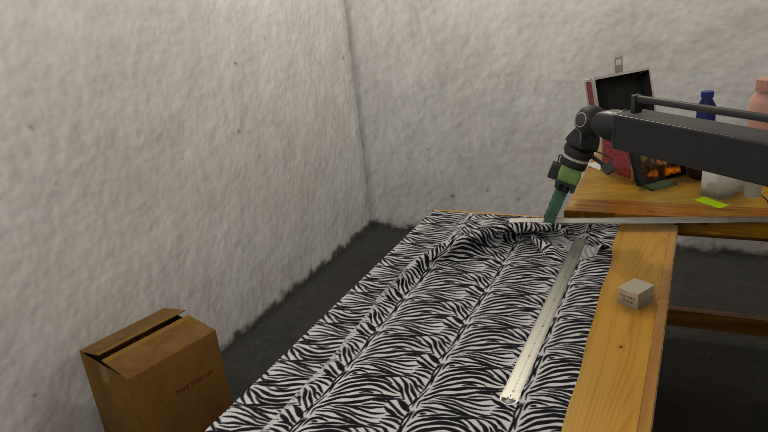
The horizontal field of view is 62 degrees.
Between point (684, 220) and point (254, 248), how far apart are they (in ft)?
5.995

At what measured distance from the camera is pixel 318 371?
1.105 metres

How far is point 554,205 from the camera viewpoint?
1.532 meters

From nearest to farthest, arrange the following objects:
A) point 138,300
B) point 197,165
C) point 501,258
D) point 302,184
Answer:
1. point 501,258
2. point 138,300
3. point 197,165
4. point 302,184

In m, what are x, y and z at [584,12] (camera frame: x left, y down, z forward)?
(-0.897, -0.911, 2.879)

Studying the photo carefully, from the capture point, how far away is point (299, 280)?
3146mm

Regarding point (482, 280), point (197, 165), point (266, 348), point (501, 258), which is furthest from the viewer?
point (266, 348)

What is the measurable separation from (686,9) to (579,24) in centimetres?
43.8

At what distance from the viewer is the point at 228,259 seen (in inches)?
104.57

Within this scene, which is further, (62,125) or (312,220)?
(312,220)

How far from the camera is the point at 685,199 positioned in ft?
5.316

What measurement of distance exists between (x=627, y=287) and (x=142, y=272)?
1669 millimetres

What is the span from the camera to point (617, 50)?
9.442ft

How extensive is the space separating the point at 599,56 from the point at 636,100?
173.0 cm

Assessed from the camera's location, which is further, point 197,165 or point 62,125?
point 197,165

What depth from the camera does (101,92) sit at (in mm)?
2046

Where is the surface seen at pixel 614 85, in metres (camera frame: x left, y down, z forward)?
(-0.680, -0.385, 1.899)

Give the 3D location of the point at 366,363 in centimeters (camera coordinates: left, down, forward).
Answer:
(3.0, 25.5, 111.2)

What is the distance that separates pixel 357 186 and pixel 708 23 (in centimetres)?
188.1

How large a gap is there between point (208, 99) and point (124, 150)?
45.7cm

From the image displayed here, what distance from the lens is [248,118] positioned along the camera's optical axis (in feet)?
8.906

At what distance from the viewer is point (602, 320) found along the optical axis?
1163mm

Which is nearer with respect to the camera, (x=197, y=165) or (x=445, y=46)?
(x=197, y=165)
